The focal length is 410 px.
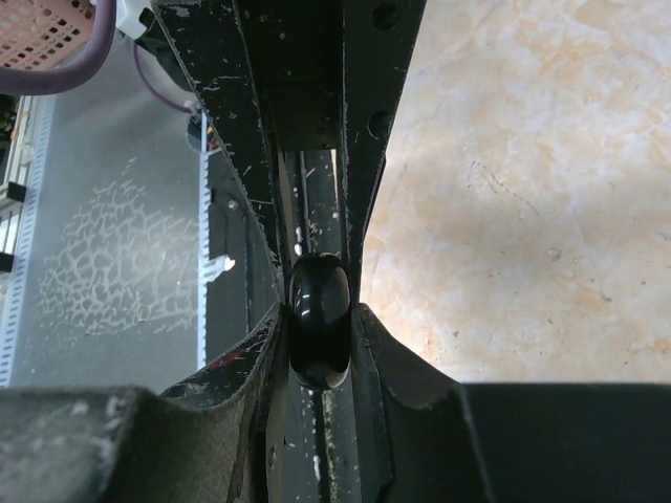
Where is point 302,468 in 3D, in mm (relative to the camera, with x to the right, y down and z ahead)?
(-27, 175, 334)

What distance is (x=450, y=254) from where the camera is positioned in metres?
0.326

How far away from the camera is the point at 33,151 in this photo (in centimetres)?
69.6

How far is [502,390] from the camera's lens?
0.034 m

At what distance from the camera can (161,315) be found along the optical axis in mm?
449

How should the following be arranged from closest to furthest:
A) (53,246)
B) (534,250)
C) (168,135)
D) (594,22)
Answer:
(534,250) → (594,22) → (168,135) → (53,246)

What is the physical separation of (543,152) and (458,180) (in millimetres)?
66

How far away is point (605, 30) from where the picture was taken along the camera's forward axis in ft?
1.031

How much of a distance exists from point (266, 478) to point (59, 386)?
0.543m

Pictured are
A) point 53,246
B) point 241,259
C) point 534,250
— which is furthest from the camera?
point 53,246

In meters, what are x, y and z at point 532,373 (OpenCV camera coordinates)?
(0.134, 0.081, 0.278)

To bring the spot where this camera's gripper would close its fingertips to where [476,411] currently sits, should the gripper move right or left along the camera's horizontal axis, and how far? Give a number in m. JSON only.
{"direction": "right", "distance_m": 0.016}

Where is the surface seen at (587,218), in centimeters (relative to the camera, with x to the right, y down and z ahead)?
(17.8, -2.6, 28.7)

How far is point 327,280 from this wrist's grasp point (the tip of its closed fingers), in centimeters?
1.7

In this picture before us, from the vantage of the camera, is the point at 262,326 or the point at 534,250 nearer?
the point at 262,326

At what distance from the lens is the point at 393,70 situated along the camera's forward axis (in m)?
0.118

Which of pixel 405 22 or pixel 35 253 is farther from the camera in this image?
pixel 35 253

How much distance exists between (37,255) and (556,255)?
67.4cm

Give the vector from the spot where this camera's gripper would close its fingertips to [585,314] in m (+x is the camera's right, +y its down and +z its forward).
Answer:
(0.171, 0.020, 0.124)

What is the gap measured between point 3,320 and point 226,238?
426 millimetres

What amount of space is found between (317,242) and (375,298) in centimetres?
9.0

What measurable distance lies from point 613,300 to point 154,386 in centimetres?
42.0

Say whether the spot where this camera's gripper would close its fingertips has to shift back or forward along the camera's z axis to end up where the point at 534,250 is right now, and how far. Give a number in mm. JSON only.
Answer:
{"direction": "forward", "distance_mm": 149}

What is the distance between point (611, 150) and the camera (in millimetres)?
291

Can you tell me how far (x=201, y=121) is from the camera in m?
0.508

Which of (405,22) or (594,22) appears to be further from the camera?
(594,22)

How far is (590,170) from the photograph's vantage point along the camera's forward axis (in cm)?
29.4
